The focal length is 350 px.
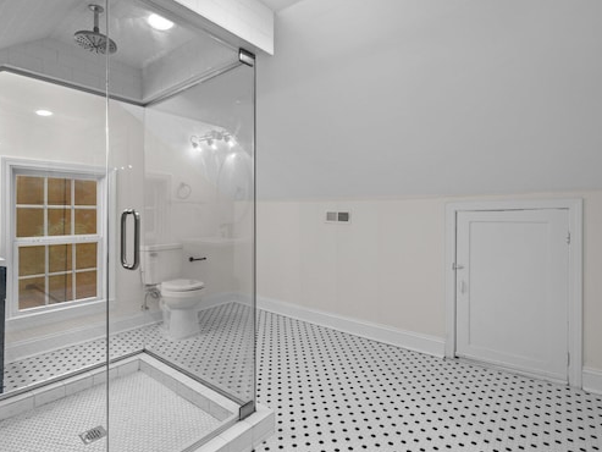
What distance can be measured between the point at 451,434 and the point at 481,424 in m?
0.23

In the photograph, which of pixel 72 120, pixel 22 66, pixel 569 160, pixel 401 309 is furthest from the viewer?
pixel 401 309

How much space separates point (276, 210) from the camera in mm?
4096

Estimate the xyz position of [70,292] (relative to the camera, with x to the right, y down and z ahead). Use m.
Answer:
(-1.28, 0.37, 1.87)

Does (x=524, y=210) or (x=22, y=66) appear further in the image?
(x=524, y=210)

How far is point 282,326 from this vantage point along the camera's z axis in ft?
11.9

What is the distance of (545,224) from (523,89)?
1.10m

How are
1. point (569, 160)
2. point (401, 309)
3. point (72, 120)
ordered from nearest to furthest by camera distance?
point (72, 120) < point (569, 160) < point (401, 309)

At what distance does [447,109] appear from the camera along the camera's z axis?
225 centimetres

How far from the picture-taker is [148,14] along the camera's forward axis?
1572 millimetres

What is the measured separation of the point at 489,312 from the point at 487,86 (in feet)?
5.65

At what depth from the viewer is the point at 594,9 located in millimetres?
1611

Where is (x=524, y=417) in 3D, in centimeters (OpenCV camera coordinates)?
(128, 110, 213)

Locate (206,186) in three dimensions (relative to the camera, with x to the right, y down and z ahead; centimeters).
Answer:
(-51, -21, 185)

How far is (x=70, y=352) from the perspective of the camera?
77.8 inches

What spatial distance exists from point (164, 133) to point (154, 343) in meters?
1.14

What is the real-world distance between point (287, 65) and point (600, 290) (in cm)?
258

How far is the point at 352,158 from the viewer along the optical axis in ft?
9.68

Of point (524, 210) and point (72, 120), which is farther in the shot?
point (524, 210)

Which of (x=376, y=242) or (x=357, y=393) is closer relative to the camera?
(x=357, y=393)

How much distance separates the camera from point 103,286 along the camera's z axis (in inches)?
73.6

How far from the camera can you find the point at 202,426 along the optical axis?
1748 millimetres

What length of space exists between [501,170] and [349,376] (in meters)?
1.81
